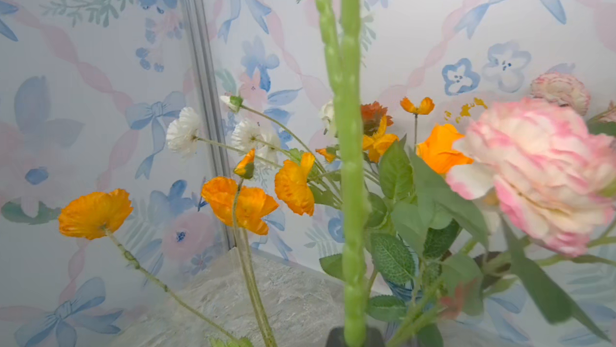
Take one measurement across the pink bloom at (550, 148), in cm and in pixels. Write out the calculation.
Real span ≈ 5.4 cm
Edge pixels: (510, 220), (573, 110)
Apparent span = √((573 - 510)² + (220 - 110)²) = 127 px
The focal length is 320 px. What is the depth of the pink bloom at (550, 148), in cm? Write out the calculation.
Distance from the camera = focal length × real span / apparent span = 320 × 5.4 / 127 = 13.6 cm
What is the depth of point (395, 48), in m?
0.60
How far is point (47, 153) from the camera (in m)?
0.57
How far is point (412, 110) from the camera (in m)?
0.47
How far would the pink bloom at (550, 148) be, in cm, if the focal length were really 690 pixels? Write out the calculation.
Distance from the camera = focal length × real span / apparent span = 690 × 5.4 / 127 = 29.3 cm
